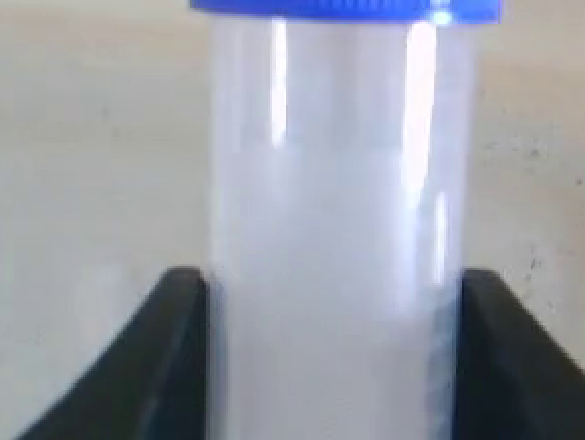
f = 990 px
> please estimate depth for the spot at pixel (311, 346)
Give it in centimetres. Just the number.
9.9
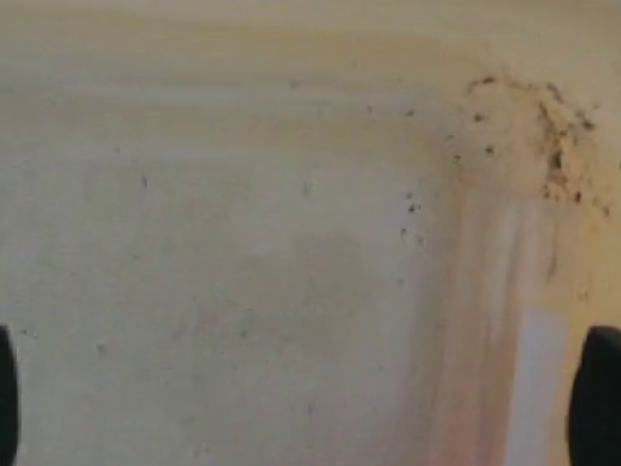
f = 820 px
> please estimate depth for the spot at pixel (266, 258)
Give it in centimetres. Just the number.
20.2
